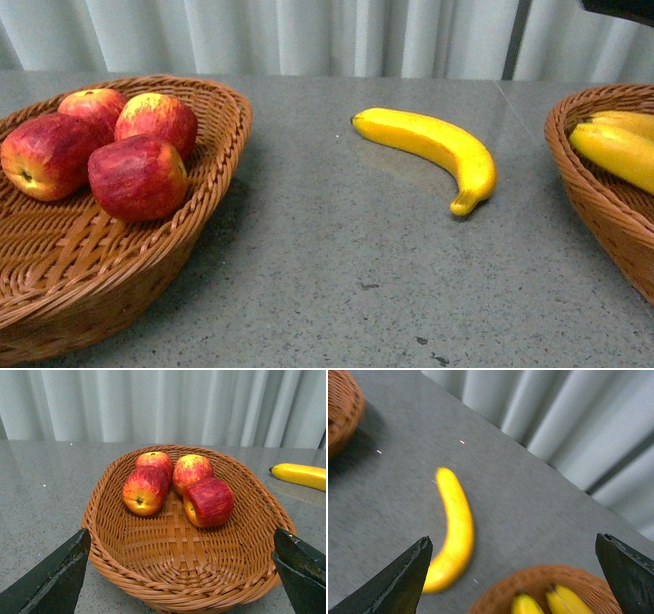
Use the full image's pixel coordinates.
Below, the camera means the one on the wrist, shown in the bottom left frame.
Hey, is the apple basket located at [164, 592] within 2 inches of your fingertips right now? Yes or no? -> No
